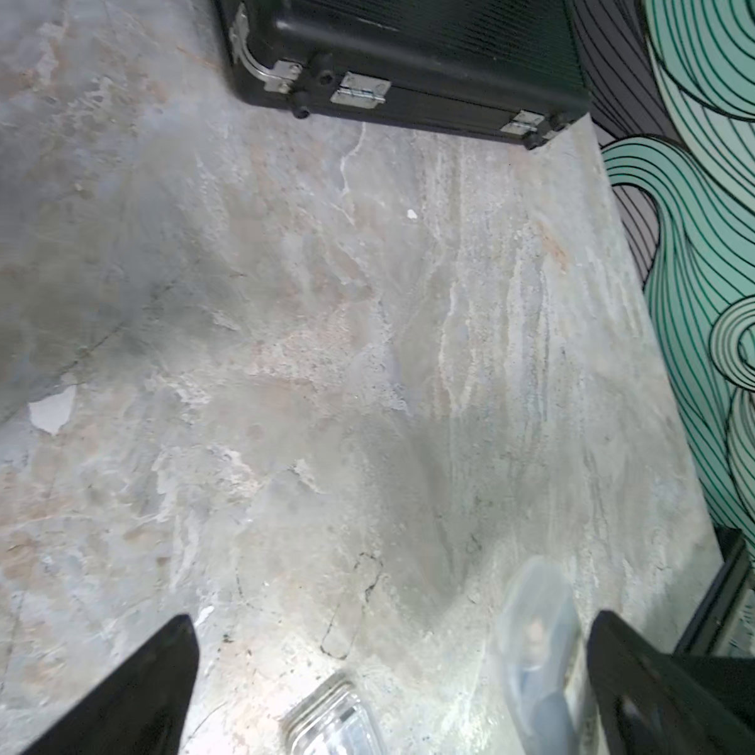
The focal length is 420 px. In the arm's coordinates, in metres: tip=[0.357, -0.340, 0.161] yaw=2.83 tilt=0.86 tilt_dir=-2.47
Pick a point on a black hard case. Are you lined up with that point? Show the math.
Black hard case: pixel (474, 61)
Spot straight below the gripper: (234, 544)
Gap right in the image: about 0.115 m
Gap up in the image: about 0.288 m
Image right, in the arm's axes = (cos(yaw), sin(yaw)) = (cos(2.83), sin(2.83)) = (-0.952, 0.307)
Image up, in the arm's axes = (-sin(yaw), cos(yaw)) = (-0.307, -0.952)
Move = gap right * image right + gap up * image up = 0.115 * (-0.952, 0.307) + 0.288 * (-0.307, -0.952) = (-0.198, -0.239) m
Goal = tip + move = (0.357, -0.340) + (-0.198, -0.239) = (0.159, -0.579) m
Length of the move = sqrt((-0.198)^2 + (-0.239)^2) = 0.310 m
Lined up (within 0.02 m)? 0.310 >= 0.02, so no
